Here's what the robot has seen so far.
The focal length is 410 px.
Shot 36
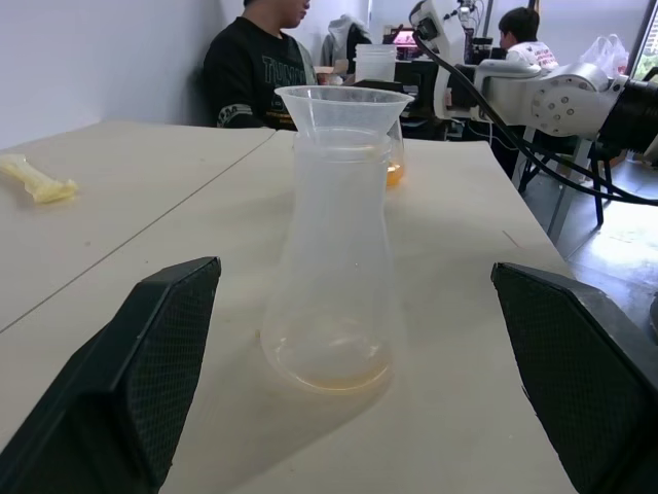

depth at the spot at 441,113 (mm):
395
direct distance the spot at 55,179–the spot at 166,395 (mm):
528
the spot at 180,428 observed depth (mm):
75
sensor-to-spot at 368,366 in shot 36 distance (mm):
235
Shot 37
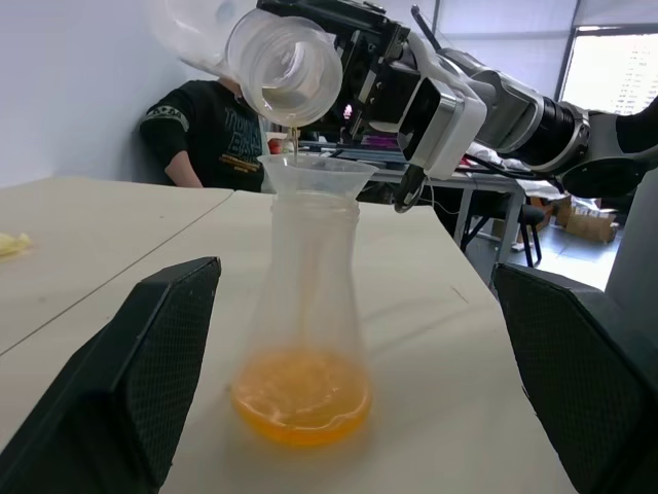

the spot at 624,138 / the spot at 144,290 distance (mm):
404
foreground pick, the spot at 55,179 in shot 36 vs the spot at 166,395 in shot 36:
spot at 166,395 in shot 36
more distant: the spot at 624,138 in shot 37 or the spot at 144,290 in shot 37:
spot at 624,138 in shot 37
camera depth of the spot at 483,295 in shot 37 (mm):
450
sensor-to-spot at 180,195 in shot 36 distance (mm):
473
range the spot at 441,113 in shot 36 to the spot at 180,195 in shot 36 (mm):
301
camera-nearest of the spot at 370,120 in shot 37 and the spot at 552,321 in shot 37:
spot at 552,321 in shot 37
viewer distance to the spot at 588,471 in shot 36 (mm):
66
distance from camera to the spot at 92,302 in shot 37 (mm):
353
